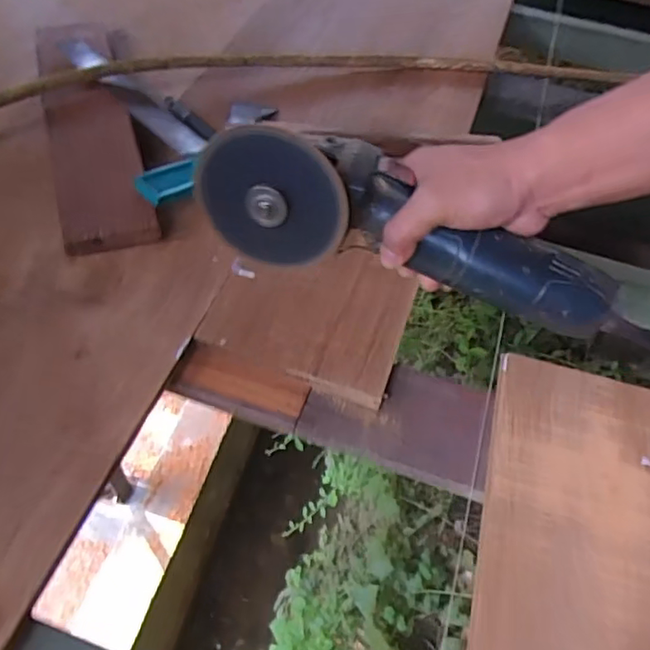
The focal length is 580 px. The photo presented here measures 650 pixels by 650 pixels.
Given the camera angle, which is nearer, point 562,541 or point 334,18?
point 562,541

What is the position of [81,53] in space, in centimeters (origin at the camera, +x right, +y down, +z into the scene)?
(-28.2, -31.4, 67.2)

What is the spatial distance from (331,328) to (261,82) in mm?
368

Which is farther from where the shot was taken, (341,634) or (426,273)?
(341,634)

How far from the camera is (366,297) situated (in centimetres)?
54.1

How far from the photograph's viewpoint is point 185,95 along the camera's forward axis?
0.70 metres

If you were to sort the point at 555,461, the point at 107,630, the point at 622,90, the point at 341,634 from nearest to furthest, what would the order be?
the point at 622,90, the point at 555,461, the point at 341,634, the point at 107,630

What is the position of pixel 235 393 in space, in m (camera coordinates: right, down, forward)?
(-0.075, 0.058, 0.490)

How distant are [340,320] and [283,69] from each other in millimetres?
377

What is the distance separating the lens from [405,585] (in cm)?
152.9

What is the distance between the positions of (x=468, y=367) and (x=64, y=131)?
4.155ft

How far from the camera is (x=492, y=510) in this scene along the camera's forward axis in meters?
0.44

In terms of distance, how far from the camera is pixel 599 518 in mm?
436

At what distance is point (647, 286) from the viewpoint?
1.974 ft

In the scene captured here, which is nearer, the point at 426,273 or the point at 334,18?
the point at 426,273

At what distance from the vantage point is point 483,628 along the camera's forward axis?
0.39m

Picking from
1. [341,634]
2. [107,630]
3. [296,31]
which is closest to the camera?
[296,31]

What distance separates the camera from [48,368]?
47.0 cm

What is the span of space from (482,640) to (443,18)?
902mm

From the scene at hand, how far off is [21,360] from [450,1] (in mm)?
857

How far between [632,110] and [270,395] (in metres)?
0.33

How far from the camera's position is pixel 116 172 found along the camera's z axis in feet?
1.92

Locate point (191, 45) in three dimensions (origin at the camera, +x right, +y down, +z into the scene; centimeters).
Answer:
(-19.1, -40.2, 83.5)
